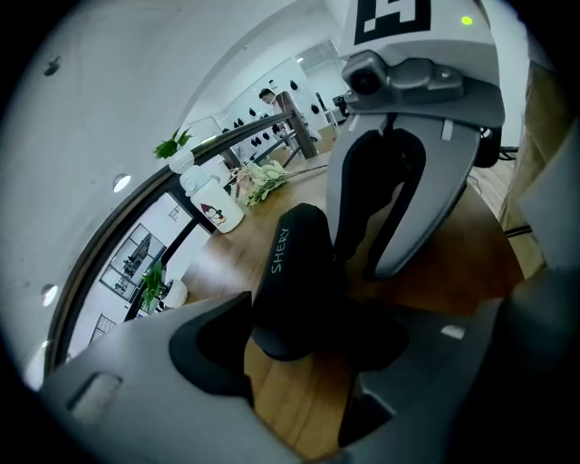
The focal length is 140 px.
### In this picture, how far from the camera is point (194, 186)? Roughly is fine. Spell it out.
two hundred fifty-eight millimetres

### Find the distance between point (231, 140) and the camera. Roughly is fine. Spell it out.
six hundred twenty-seven millimetres

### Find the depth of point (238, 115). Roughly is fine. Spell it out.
three thousand four millimetres

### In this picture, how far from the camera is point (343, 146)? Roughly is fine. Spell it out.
eighty-six millimetres

